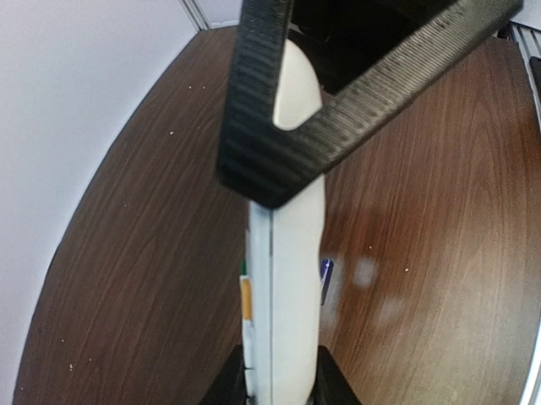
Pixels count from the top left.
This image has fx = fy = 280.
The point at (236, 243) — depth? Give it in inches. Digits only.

12.4

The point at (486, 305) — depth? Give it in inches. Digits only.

8.2

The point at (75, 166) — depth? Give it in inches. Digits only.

18.2

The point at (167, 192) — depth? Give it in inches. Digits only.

15.0

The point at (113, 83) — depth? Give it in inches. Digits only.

19.3

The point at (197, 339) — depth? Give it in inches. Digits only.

11.0

